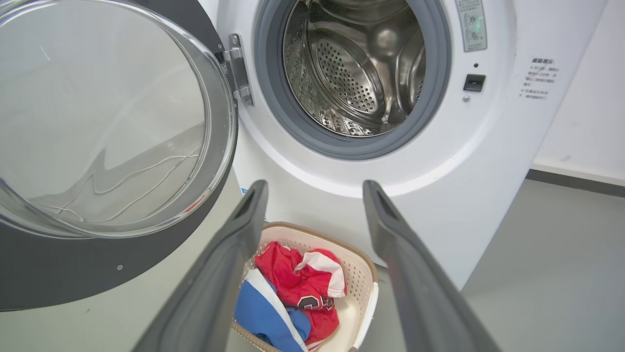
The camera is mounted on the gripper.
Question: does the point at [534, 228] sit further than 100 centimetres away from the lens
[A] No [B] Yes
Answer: A

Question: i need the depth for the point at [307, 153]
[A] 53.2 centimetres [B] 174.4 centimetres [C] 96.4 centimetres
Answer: A

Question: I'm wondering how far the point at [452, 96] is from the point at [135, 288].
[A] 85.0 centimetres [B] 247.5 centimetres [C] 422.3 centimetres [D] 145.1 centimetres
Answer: A

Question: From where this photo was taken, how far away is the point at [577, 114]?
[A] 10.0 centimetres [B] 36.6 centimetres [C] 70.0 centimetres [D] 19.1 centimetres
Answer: C

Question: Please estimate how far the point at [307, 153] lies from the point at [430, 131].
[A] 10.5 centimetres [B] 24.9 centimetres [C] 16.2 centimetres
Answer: B

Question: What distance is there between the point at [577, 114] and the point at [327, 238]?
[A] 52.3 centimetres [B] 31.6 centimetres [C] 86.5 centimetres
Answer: C

